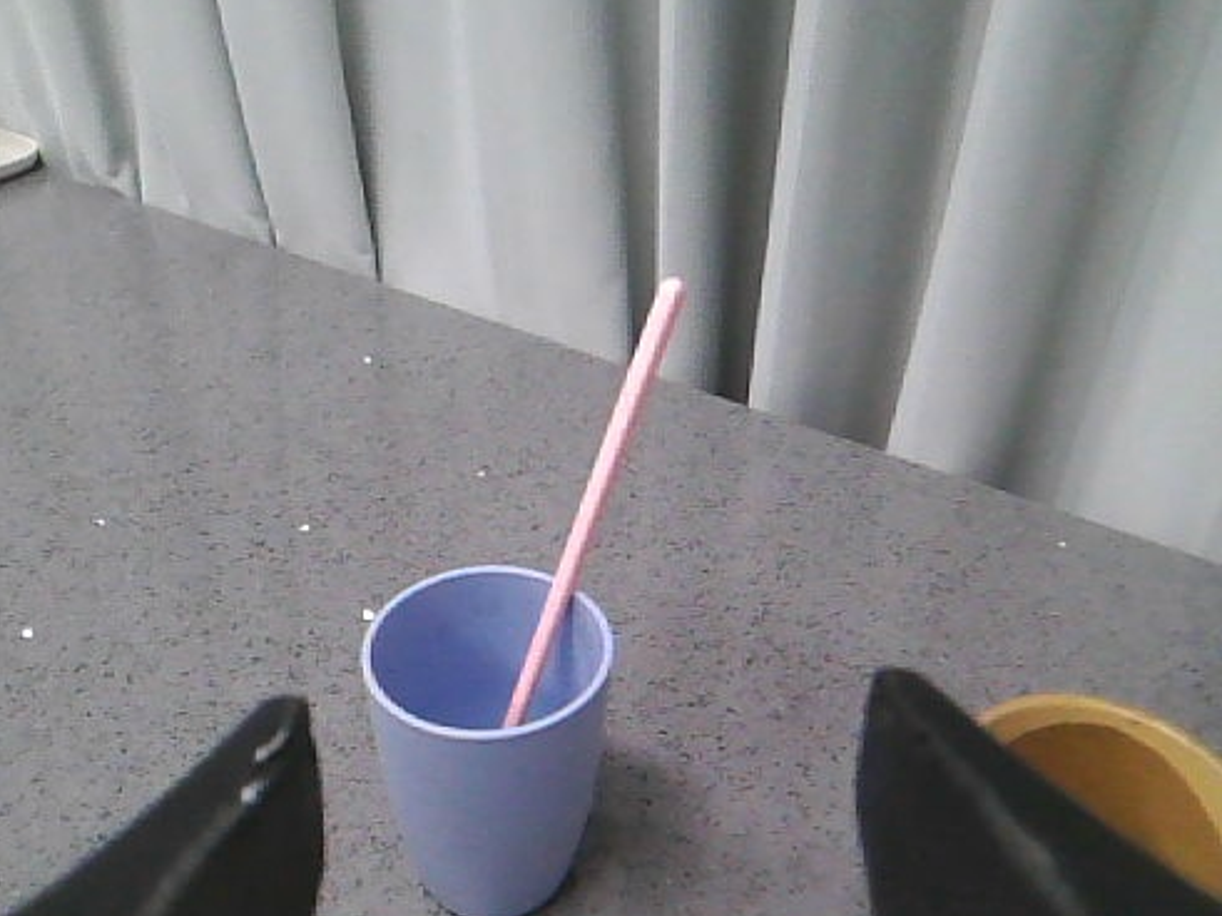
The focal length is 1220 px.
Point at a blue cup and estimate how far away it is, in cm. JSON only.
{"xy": [491, 802], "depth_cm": 37.1}
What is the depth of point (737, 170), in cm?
67.7
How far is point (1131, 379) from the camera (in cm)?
60.5
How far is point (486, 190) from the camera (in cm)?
73.6
